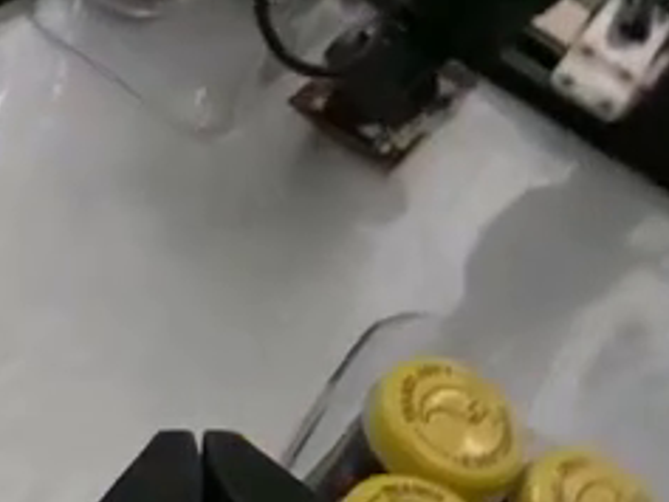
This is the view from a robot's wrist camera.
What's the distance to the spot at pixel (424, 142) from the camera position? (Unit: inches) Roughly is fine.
~24in
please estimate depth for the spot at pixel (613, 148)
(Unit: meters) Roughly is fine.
~0.67m
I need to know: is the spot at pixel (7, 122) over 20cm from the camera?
yes
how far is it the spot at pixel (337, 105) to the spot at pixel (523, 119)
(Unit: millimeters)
~155mm
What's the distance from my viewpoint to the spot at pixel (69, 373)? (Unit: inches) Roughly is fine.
~15in
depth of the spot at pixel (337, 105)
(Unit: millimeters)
~560mm
